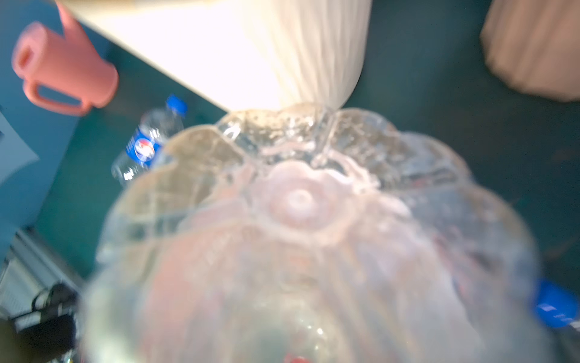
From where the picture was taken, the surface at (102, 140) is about 45.1 centimetres away.
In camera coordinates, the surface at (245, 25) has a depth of 11.0 centimetres.
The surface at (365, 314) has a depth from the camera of 6.6 centimetres.
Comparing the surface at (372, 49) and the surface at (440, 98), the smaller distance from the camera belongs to the surface at (440, 98).
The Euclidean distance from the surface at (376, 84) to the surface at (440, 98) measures 7.7 centimetres.
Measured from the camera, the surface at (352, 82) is 25.3 centimetres away.
